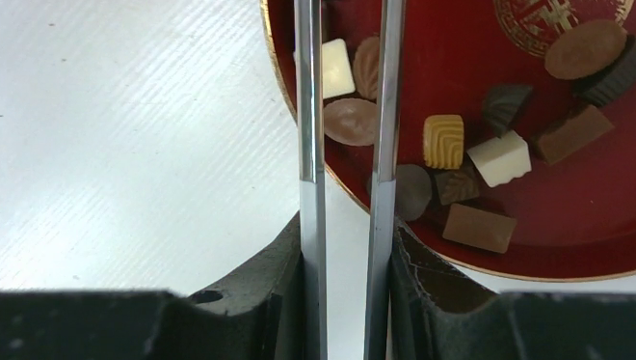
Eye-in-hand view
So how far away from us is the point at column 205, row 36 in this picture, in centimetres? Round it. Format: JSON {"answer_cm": 24}
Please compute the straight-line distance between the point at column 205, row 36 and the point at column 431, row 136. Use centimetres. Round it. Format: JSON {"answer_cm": 14}
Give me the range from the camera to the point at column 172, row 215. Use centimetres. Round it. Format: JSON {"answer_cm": 27}
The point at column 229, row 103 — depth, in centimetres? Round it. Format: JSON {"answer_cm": 25}
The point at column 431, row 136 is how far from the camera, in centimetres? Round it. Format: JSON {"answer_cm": 21}
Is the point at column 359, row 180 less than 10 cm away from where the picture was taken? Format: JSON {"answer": false}
